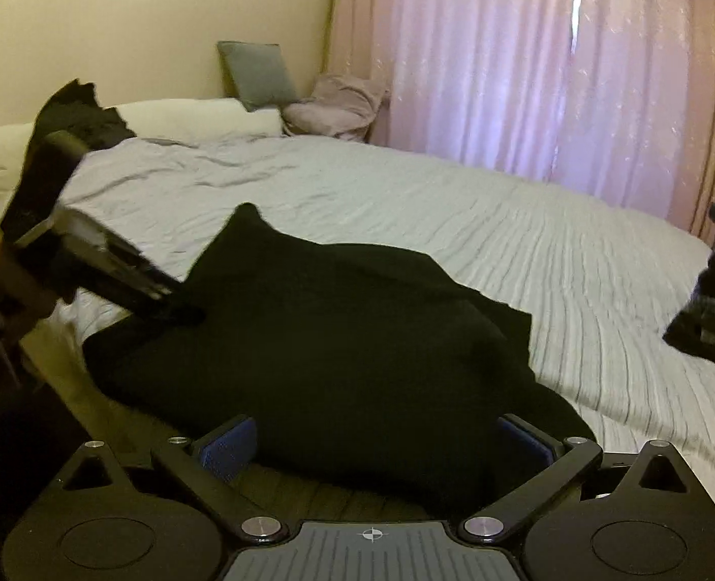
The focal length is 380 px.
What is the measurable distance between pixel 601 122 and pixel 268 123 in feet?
5.663

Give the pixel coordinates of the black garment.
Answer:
(347,340)

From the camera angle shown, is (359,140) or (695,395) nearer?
(695,395)

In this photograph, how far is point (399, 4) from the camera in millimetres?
1806

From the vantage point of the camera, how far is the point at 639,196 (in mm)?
1570

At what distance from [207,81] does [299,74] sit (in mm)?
720

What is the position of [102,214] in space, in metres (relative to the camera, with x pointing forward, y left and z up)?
(0.580, 0.472, 0.151)

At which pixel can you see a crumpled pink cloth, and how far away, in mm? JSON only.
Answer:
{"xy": [337, 106], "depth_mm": 2099}

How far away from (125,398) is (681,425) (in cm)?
50.2

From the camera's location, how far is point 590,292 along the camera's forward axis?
515mm

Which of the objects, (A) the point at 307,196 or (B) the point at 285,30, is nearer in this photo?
(A) the point at 307,196

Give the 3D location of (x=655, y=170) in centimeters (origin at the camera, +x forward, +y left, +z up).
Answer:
(146.8, -154.6, 68.3)

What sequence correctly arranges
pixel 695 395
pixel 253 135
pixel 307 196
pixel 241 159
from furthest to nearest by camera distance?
pixel 253 135
pixel 241 159
pixel 307 196
pixel 695 395

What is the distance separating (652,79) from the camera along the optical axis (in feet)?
4.190

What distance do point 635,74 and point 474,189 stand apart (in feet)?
4.591

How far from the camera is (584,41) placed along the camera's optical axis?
4.597 ft

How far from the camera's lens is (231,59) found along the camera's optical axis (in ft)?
5.202

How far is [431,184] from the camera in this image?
1032 mm

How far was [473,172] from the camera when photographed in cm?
136.1
